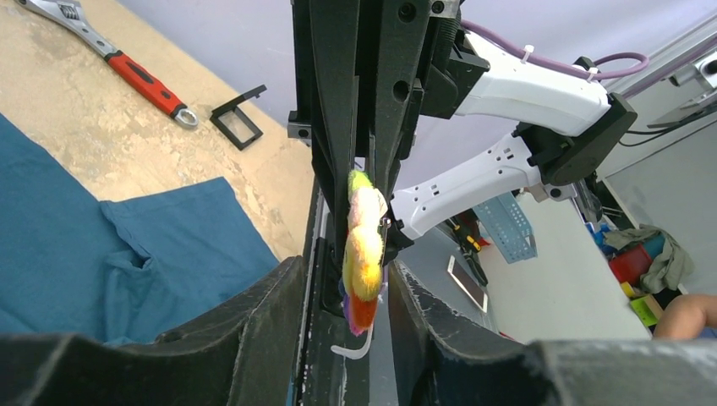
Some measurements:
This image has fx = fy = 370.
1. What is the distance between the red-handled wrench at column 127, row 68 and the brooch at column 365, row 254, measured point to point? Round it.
0.52 m.
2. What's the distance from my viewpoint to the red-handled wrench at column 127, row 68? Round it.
0.49 m.
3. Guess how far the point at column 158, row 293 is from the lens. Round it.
0.37 m.
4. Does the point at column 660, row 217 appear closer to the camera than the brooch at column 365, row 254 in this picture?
No.
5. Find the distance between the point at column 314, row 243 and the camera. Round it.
0.61 m.
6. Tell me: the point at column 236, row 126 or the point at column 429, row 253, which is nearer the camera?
The point at column 236, row 126.
